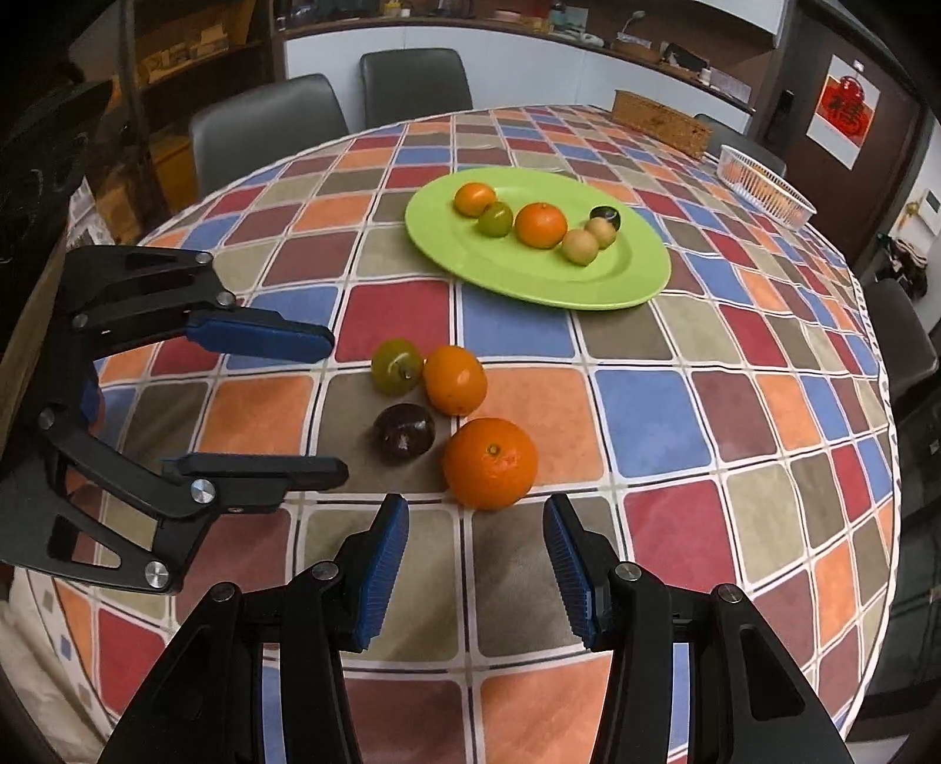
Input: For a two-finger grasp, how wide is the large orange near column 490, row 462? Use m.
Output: 0.04 metres
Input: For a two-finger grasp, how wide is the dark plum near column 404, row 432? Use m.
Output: 0.03 metres
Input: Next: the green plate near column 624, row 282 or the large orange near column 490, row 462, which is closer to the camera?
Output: The large orange
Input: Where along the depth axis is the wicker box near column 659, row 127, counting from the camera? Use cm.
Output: 59 centimetres
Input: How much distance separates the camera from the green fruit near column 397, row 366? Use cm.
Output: 17 centimetres
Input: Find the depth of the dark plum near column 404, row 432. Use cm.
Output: 15 centimetres
